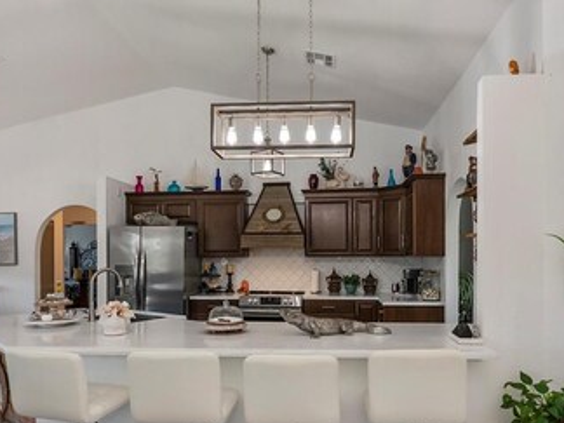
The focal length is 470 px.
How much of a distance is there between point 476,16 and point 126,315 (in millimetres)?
3029

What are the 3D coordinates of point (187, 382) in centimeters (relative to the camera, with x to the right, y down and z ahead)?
(-44, 80, 212)

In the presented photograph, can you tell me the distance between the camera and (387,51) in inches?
155

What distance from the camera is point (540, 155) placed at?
2.56 m

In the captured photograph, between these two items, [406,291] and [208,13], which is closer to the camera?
[208,13]

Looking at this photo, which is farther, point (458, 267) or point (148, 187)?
point (148, 187)

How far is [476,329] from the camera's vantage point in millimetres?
2603

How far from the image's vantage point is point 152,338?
2759 mm

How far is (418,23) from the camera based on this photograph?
3399 mm

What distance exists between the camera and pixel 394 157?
5.99 meters

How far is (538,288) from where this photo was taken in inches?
99.2

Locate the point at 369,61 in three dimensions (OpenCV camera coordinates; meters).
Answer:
(0.78, -1.30, 4.22)

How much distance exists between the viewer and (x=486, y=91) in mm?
2616

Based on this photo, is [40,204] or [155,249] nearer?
[155,249]

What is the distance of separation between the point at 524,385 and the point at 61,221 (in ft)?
27.5

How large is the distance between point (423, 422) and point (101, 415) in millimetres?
1562

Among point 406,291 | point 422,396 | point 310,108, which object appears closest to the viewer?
point 422,396

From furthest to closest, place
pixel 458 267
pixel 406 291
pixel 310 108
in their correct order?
1. pixel 406 291
2. pixel 458 267
3. pixel 310 108

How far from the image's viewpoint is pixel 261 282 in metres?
6.03

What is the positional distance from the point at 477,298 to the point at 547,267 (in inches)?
15.8

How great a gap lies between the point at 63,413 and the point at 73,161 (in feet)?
16.5

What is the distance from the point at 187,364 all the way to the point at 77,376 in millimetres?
538

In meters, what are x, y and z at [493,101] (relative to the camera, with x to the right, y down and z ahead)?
(1.16, -0.59, 2.60)
